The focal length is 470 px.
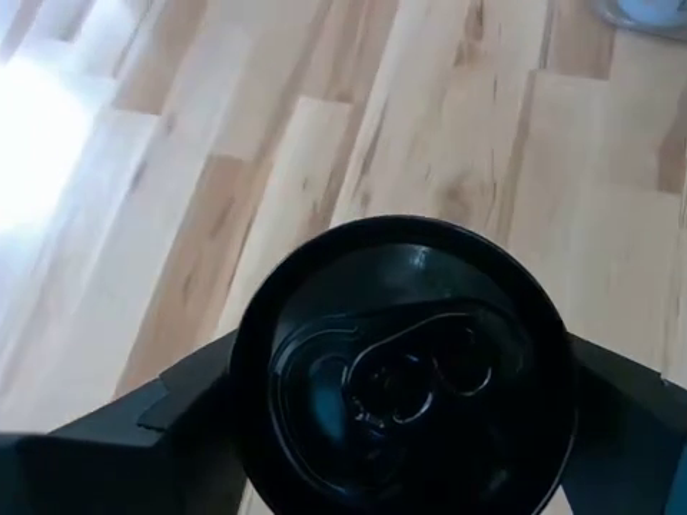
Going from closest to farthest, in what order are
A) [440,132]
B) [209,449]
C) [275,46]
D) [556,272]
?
[209,449] < [556,272] < [440,132] < [275,46]

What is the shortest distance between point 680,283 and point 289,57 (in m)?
0.257

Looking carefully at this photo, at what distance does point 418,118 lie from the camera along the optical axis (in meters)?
0.271

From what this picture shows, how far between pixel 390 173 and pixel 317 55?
3.85 inches

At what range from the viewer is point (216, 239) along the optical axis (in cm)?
26.9

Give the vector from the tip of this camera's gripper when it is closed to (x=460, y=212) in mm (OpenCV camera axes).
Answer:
(49, -44, 141)

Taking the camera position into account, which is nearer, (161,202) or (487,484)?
(487,484)

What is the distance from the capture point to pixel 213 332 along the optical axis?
0.831 feet

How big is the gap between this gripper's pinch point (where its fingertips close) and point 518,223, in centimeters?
15.9

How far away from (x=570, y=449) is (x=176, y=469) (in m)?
0.060

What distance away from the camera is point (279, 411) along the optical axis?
77 mm

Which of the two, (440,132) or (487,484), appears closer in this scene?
(487,484)

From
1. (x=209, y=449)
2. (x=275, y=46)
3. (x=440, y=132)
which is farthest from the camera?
(x=275, y=46)

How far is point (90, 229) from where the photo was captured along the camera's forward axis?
28.6 centimetres

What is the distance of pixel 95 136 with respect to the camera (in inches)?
12.06

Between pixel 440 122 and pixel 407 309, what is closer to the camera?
pixel 407 309

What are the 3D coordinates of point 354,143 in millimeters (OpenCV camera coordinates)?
(7, -67, 273)

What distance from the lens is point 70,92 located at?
32.1cm

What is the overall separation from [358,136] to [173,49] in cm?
14.9

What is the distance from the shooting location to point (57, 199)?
29.7cm

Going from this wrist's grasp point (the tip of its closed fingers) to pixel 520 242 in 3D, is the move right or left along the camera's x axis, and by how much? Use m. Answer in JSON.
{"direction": "right", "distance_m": 0.079}

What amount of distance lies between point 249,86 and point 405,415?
270 millimetres

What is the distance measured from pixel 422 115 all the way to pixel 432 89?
1.8 centimetres

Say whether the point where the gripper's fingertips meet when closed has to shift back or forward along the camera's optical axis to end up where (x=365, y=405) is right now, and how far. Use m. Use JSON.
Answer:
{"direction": "back", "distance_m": 0.034}

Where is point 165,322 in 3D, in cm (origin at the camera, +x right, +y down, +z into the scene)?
(-9.9, 3.6, 26.0)

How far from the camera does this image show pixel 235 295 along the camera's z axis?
258 millimetres

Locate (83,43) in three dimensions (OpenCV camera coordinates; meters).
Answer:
(-0.183, -0.151, 0.332)
